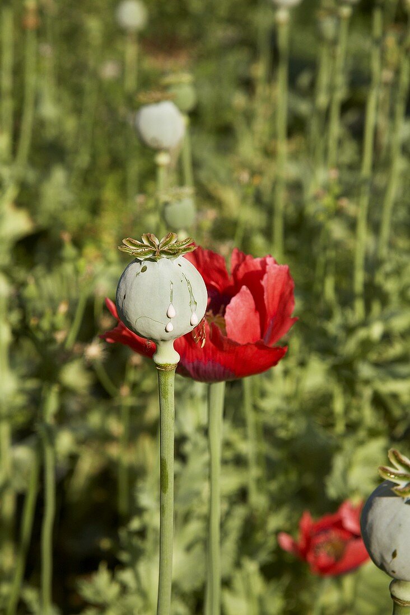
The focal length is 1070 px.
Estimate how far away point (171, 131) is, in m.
0.82
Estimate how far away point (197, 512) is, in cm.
95.3
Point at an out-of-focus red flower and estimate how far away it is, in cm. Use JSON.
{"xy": [231, 319], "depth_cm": 54.2}
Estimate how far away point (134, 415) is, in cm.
121.3
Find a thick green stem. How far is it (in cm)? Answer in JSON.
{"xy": [368, 164], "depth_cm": 107.8}
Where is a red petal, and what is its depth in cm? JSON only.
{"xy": [224, 357], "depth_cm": 51.6}
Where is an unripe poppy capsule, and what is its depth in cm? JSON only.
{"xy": [160, 289], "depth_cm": 44.0}
